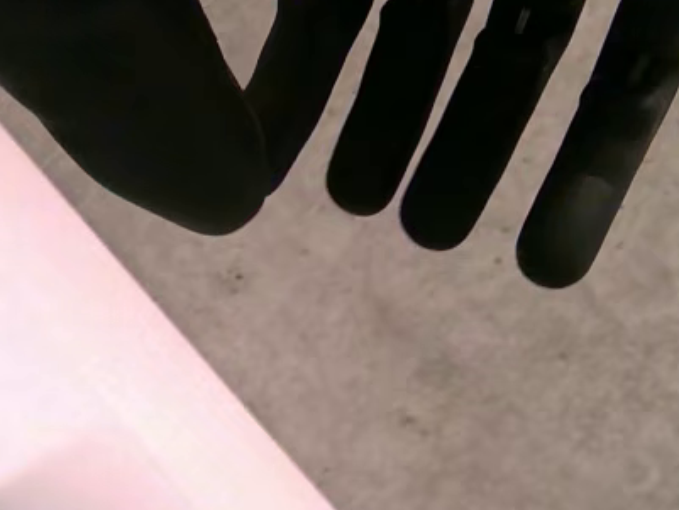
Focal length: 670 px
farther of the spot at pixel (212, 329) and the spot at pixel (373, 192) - The spot at pixel (212, 329)
